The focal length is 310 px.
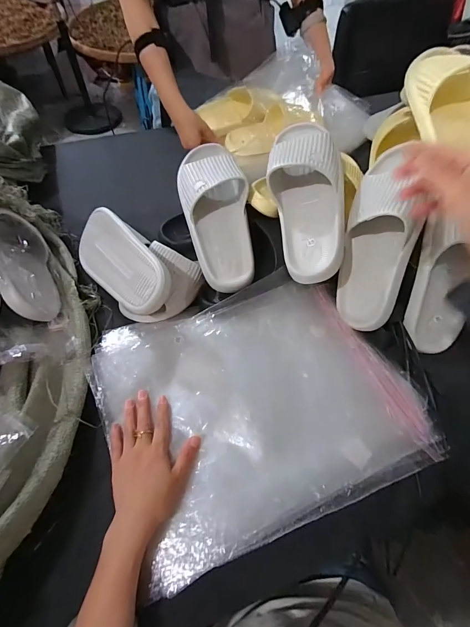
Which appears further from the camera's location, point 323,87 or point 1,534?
point 323,87

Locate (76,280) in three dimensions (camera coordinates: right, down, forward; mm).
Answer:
(-276, -57, 545)

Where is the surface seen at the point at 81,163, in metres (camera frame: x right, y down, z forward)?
(-0.383, -0.373, 0.778)

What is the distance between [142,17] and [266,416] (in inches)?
32.22

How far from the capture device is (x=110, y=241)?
0.530 meters

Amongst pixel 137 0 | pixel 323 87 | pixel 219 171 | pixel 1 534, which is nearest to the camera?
pixel 1 534

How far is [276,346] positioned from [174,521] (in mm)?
261

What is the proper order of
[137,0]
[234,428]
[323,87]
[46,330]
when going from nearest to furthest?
[234,428] < [46,330] < [137,0] < [323,87]

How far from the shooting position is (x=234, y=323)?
1.631 feet

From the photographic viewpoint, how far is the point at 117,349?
18.17 inches

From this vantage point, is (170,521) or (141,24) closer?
(170,521)

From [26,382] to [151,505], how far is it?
9.51 inches

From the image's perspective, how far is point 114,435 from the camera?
1.358 ft

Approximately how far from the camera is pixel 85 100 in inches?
86.36

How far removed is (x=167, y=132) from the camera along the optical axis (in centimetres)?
88.4

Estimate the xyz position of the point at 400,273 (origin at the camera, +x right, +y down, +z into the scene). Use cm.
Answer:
(24.4, -5.9, 45.9)

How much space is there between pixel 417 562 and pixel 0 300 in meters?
1.360

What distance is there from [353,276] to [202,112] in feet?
1.853

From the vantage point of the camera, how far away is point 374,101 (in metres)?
0.758

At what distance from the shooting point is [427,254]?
460 millimetres

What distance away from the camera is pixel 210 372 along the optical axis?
46.6 centimetres

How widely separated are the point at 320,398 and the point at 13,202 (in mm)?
561

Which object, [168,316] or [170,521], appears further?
[168,316]
